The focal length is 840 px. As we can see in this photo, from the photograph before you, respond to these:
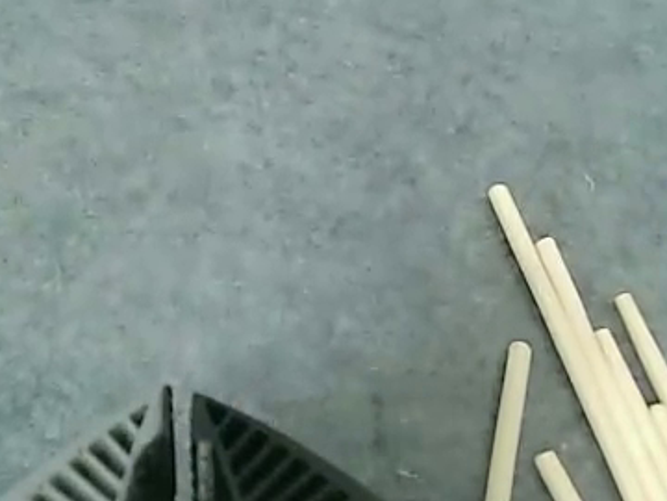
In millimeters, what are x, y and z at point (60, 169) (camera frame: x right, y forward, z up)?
(-59, 176, 17)

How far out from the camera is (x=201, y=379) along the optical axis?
6.76 inches

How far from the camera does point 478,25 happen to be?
0.721 feet

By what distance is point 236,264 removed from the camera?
182mm

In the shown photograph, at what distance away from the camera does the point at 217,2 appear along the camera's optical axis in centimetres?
20.1

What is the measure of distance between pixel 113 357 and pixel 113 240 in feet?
0.083

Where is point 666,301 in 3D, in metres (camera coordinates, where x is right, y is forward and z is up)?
(0.078, 0.211, -0.012)

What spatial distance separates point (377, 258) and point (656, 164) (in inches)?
3.11

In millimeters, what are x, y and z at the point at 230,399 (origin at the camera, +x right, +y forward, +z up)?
(-21, 172, -31)

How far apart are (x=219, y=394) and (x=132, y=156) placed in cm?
5.5

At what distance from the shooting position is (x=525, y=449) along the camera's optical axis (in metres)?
0.188

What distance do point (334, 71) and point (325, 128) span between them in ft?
0.051

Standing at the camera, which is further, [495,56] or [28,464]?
[495,56]

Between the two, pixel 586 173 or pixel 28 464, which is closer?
pixel 28 464

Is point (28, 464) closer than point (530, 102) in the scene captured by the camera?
Yes

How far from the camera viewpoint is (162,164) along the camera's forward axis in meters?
0.184

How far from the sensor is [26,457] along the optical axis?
0.156m

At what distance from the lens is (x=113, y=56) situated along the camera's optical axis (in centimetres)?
18.8

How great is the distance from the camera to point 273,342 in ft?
0.587

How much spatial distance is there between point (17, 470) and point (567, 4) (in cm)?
17.6

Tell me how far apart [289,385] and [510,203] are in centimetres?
6.9
